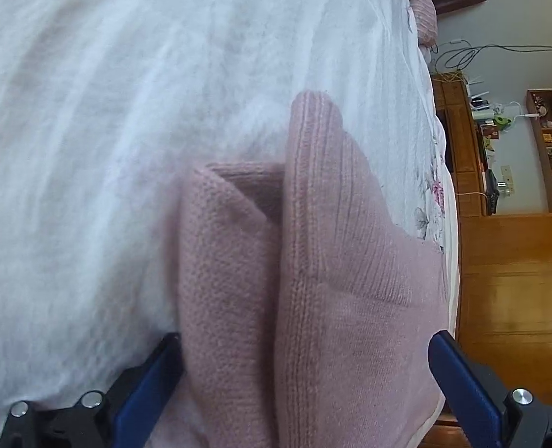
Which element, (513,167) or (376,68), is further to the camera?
(513,167)

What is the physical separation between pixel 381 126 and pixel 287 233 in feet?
0.72

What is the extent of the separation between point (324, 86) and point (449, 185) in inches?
28.19

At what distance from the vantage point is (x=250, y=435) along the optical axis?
0.09 meters

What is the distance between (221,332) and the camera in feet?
0.28

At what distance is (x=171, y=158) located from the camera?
0.311 feet

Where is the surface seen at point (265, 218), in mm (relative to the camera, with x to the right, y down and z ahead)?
(-3, -2, 100)

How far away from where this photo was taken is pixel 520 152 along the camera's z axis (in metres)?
1.93

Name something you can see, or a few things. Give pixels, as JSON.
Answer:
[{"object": "dusty-pink knitted garment", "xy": [307, 307]}]

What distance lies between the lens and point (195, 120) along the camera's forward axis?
0.341 ft

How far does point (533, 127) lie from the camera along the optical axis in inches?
71.83

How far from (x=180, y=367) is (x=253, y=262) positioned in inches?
1.79

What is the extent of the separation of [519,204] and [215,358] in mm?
2712

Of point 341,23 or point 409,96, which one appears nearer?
point 341,23

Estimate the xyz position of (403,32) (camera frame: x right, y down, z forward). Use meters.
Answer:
(0.282, -0.461, 0.557)

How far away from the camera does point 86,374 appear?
0.209ft

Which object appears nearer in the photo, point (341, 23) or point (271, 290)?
point (271, 290)

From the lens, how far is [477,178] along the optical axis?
165.7 cm
